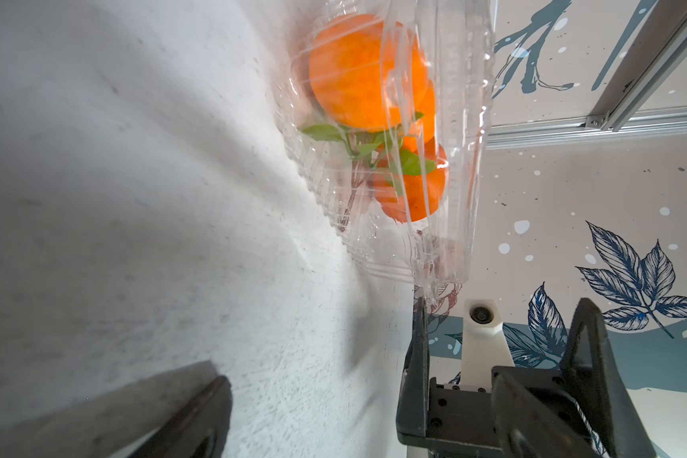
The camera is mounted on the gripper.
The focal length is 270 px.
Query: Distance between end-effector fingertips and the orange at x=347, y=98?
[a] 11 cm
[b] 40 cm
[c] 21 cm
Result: a
